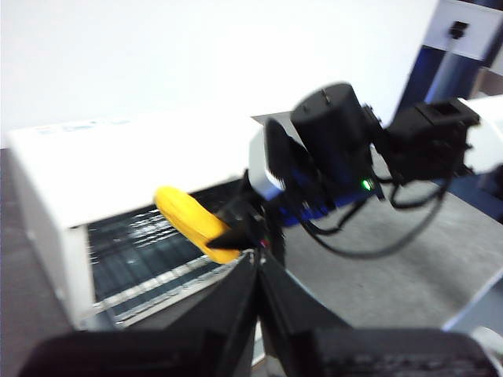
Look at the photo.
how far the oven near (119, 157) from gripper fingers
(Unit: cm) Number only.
37.9

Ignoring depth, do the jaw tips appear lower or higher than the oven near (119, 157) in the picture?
lower

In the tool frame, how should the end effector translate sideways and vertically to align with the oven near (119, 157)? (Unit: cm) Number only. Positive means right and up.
(-17.5, -5.0)

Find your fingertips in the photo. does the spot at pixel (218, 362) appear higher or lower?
lower

